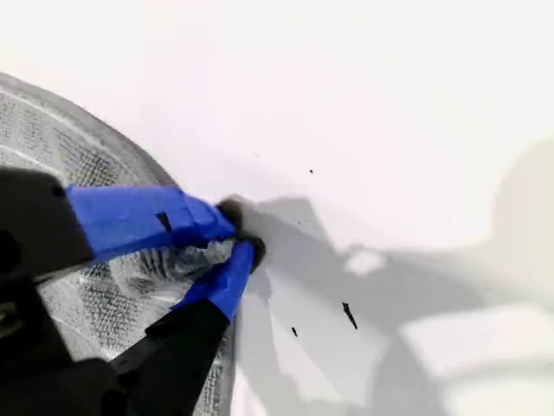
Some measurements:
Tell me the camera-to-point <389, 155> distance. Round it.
10 centimeters
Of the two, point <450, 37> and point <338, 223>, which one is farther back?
point <338, 223>
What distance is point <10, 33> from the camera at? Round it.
16 centimeters
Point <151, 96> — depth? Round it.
13 centimeters
